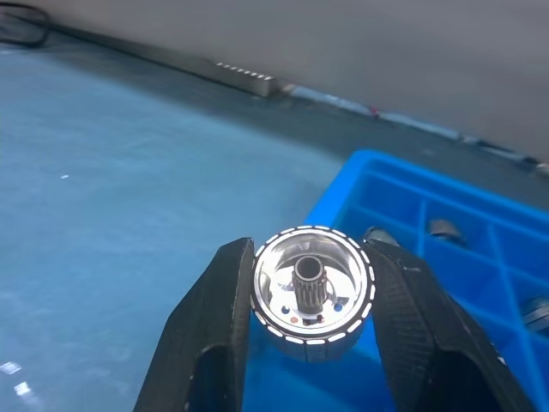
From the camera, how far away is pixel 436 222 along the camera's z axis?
24.1 centimetres

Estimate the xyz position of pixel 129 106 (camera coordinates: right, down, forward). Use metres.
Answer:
(-0.164, -0.119, 0.383)

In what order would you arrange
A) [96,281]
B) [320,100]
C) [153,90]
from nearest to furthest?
[96,281] → [153,90] → [320,100]

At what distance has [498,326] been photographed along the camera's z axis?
16.0 centimetres

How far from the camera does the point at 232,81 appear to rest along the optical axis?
0.537m

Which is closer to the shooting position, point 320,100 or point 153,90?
point 153,90

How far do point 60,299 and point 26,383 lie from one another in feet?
0.129

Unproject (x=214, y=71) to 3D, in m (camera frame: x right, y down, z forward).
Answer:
(-0.095, -0.224, 0.539)

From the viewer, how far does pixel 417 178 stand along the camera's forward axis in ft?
0.850

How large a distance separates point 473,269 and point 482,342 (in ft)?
0.538

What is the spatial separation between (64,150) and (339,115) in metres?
0.395

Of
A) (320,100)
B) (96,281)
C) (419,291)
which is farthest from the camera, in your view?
(320,100)

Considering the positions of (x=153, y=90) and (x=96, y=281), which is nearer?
(x=96, y=281)

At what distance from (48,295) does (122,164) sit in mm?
140

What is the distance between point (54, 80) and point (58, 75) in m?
0.023

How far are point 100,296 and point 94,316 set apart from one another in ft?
0.038

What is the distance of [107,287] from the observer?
0.546 feet

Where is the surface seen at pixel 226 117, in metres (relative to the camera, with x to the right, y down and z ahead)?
(-0.059, -0.116, 0.418)

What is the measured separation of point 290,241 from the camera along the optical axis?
0.329ft

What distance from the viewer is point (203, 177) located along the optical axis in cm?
28.0

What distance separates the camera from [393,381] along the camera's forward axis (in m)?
0.080

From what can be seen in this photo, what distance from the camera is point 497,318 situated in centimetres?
16.2

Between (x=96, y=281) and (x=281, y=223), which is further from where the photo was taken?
(x=281, y=223)
